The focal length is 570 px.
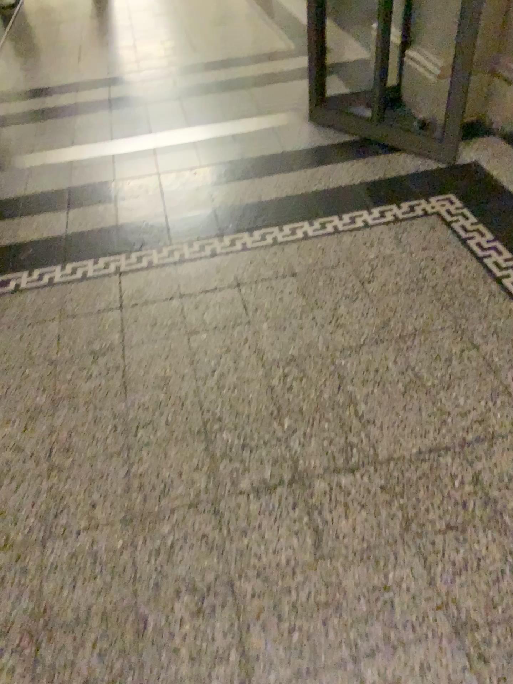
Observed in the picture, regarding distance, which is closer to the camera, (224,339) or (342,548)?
(342,548)

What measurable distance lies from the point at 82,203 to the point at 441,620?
2.08 metres

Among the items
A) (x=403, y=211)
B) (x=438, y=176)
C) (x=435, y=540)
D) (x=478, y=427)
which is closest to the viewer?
(x=435, y=540)

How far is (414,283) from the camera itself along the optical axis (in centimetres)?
187

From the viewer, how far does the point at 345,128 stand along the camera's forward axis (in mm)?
2779

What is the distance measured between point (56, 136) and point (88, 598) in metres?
2.56

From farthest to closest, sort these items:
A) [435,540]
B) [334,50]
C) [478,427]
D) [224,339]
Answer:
1. [334,50]
2. [224,339]
3. [478,427]
4. [435,540]

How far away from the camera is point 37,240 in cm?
226

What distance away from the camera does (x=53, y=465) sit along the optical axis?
1.45 m

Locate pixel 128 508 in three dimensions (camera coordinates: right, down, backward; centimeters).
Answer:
(-30, 39, -134)

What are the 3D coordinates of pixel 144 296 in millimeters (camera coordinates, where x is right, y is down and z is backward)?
(-380, -153, -1928)

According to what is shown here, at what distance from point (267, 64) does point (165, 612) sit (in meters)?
3.35

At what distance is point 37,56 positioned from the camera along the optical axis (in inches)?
163

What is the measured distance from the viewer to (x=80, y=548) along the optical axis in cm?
128

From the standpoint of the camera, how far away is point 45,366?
1.72 metres

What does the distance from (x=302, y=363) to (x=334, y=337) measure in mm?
145

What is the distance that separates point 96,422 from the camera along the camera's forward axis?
1542 mm

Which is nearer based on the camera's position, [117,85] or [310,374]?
[310,374]

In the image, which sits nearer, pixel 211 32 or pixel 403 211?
pixel 403 211

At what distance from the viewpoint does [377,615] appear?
112cm

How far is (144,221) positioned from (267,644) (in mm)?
1670

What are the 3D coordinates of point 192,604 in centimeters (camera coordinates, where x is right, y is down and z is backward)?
(-13, 54, -117)

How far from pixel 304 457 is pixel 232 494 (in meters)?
0.20
